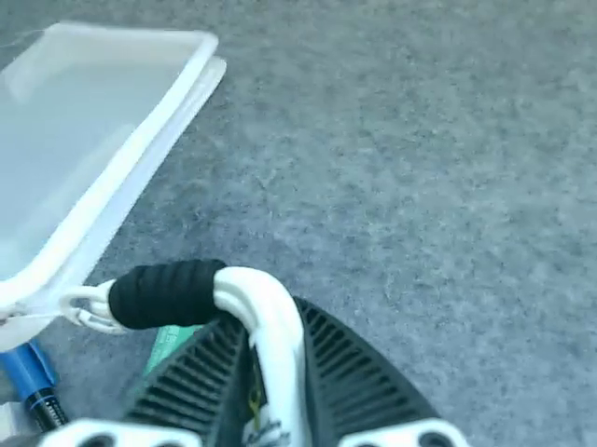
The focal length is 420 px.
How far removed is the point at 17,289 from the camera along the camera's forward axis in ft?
0.527

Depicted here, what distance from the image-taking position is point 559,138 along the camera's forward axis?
0.220m

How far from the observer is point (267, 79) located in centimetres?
26.5

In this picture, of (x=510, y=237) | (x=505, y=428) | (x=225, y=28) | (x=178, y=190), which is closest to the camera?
(x=505, y=428)

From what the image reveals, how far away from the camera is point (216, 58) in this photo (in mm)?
279

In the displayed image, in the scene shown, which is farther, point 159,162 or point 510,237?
point 159,162

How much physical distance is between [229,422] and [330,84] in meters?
0.214

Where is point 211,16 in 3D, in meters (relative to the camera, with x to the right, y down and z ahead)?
(-0.070, -0.147, 0.299)

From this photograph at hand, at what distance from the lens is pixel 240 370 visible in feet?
0.319

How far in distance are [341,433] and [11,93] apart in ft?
1.071

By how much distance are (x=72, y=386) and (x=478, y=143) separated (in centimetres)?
23.6

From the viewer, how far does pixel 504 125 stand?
0.228 metres

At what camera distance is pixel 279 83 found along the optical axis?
262 millimetres

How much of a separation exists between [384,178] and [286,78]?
3.73 inches

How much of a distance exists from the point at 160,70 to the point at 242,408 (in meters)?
0.248

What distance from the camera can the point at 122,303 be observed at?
0.120m

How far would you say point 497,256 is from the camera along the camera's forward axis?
19.8 cm

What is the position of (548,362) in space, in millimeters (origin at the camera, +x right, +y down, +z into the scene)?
(99, 58, 176)

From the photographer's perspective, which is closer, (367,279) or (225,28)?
(367,279)

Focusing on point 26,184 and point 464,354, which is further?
point 26,184

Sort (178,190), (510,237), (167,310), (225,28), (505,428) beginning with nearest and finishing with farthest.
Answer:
1. (167,310)
2. (505,428)
3. (510,237)
4. (178,190)
5. (225,28)

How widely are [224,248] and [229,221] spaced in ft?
0.051

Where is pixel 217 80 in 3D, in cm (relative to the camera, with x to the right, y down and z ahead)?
(-5.9, -9.2, 27.1)
